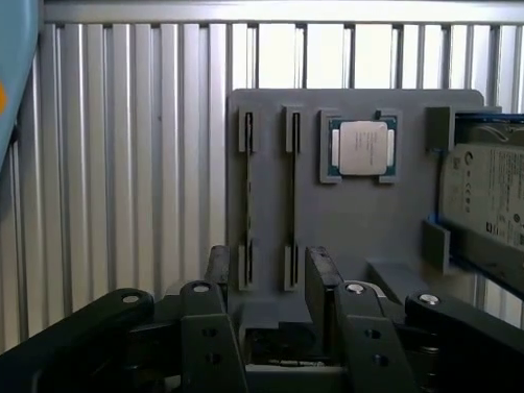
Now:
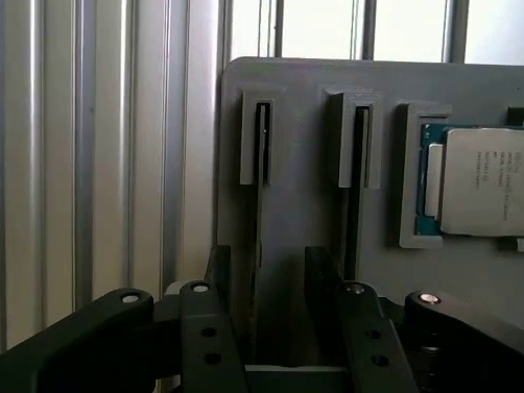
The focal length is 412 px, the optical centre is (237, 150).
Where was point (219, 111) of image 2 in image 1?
[227, 117]
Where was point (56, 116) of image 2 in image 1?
[142, 122]
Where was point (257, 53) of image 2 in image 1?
[246, 86]
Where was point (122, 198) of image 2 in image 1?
[178, 164]
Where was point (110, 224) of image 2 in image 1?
[171, 178]
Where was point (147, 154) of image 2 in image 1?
[190, 141]
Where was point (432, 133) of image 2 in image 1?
[334, 124]
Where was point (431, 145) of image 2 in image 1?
[333, 130]
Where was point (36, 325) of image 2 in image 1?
[133, 234]
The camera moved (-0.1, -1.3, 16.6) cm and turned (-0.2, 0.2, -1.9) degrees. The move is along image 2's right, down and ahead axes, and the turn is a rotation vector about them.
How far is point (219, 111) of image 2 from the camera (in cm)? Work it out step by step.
Match in image 1: (227, 117)
Lens distortion: small
Without the rotation = (227, 117) rotated by (0.2, -0.2, 1.9) degrees = (227, 115)
Disparity in x = 227 - 219 = 8 px, too small to triangulate
Depth ≈ 18.0 cm
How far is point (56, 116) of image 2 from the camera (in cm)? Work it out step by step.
Match in image 1: (142, 122)
Lens distortion: small
Without the rotation = (142, 122) rotated by (0.2, -0.2, 1.9) degrees = (141, 117)
Disparity in x = 141 - 56 = 85 px
Pixels from centre = 141 - 237 = -96 px
Depth = (focal length · move right - pixels from centre · move ahead) / disparity = (412 · (-0.1) - (-96) · 16.6) / 85 = (-41.2 - (-1593.6)) / 85 = 1552.4 / 85 = 18.3 cm
